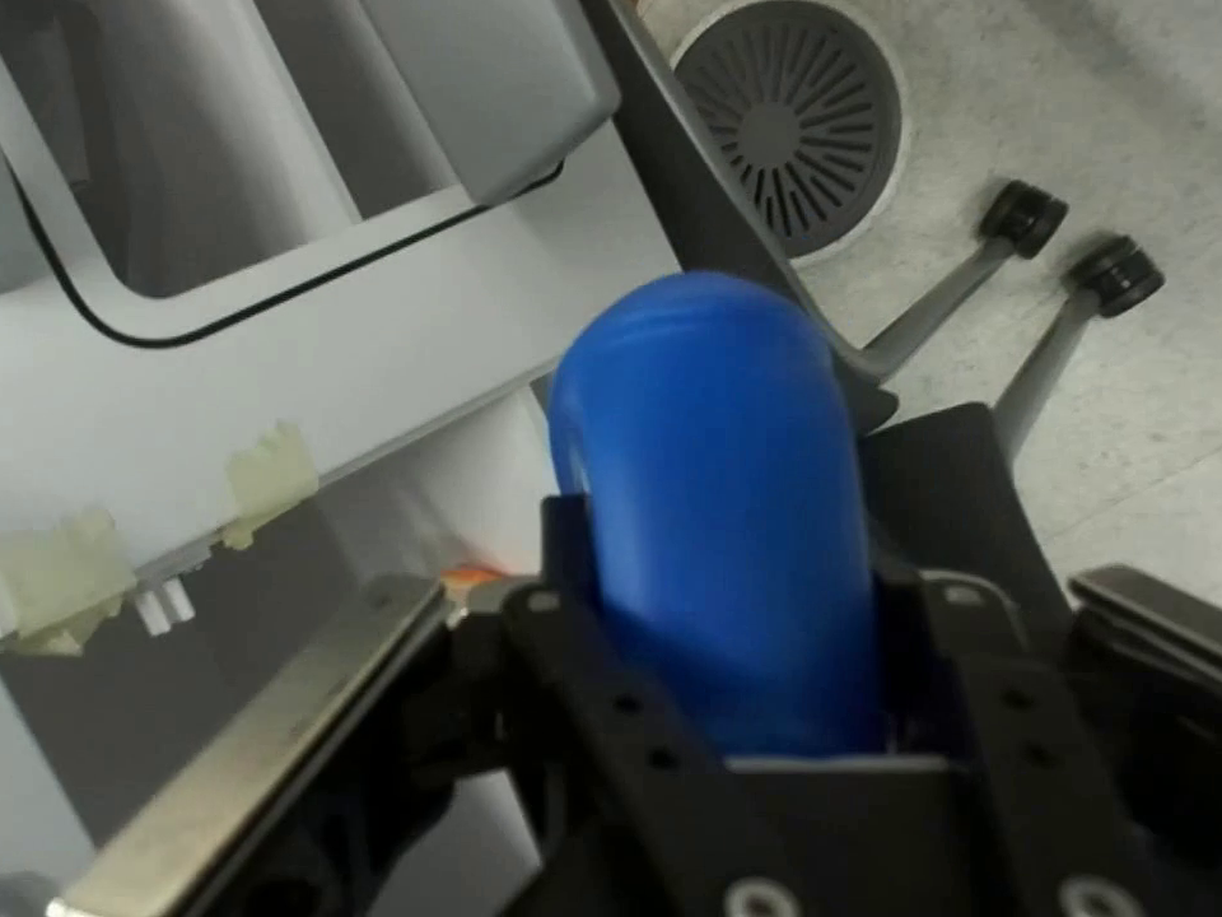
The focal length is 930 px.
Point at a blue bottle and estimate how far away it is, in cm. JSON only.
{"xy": [726, 503], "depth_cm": 13.3}
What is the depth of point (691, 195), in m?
0.410
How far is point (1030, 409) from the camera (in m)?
0.498
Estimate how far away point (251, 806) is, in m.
0.089
